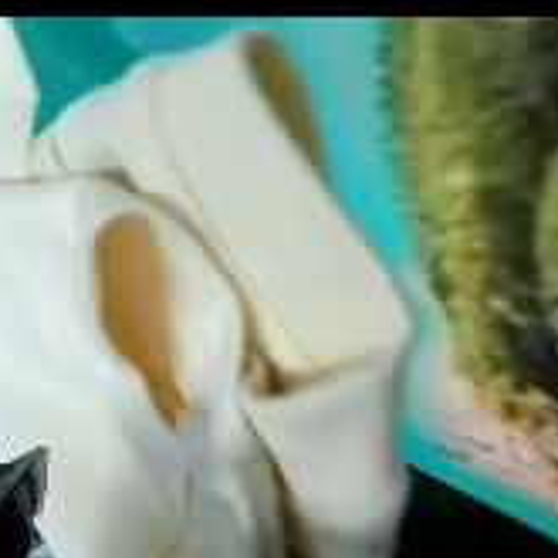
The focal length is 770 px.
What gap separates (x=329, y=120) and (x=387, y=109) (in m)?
0.01

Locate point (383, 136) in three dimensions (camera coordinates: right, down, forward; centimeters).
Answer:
(1.9, -2.6, 14.7)

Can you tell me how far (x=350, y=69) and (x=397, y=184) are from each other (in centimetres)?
2.3

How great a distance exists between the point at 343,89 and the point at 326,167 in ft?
0.05

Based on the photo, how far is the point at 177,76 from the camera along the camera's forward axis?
0.17 metres

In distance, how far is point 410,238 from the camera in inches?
6.02

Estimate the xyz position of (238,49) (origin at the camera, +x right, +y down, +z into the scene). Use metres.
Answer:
(-0.008, -0.045, 0.157)

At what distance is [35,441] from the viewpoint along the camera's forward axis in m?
0.22

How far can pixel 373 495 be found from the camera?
170 millimetres

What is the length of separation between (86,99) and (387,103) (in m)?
0.08

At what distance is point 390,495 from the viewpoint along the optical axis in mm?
173

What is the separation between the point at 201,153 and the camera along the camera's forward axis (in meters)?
0.17

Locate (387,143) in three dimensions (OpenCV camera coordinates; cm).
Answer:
(2.0, -2.5, 14.7)

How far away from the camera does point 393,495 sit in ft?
0.57

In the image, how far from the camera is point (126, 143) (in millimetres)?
182

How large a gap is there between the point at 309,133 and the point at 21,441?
13.1 centimetres

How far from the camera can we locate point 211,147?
0.554ft
